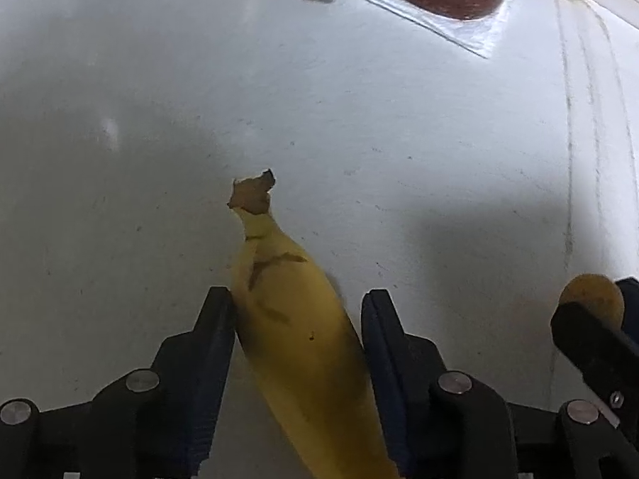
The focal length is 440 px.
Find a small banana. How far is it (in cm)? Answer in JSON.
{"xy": [301, 344], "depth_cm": 10.5}
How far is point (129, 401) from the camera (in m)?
0.071
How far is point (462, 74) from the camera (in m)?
0.216
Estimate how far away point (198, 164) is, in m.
0.173
